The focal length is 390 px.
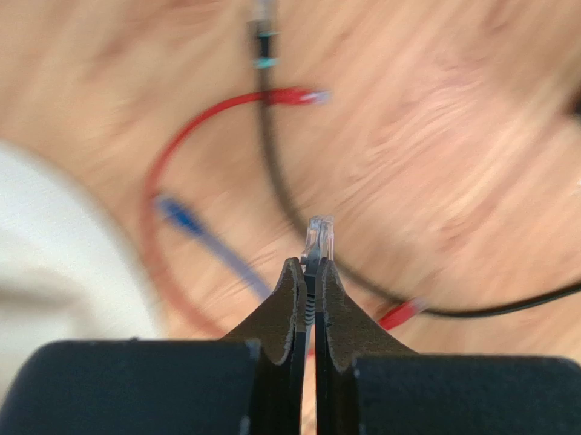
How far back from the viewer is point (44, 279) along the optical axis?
31.3cm

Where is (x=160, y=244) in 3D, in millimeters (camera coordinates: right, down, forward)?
(-102, 22, 315)

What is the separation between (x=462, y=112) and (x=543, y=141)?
0.251ft

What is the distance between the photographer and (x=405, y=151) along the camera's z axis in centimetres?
30.5

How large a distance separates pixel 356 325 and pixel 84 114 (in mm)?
278

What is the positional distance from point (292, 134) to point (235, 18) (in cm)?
8.9

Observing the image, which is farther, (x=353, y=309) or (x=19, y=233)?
(x=19, y=233)

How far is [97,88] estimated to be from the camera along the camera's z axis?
0.285m

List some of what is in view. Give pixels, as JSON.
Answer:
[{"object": "plug", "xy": [319, 237]}]

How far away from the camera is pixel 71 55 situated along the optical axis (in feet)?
0.915

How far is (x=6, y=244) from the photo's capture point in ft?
1.001

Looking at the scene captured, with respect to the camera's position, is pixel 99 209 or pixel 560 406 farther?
pixel 99 209

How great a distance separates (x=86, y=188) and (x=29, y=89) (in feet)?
0.249

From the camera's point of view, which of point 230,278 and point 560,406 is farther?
point 230,278

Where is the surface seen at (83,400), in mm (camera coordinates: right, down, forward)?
(-16, 14, 31)

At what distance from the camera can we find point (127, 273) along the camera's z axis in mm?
319

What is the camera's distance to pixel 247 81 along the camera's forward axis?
0.288 metres

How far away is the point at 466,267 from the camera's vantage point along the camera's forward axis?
33.3 cm
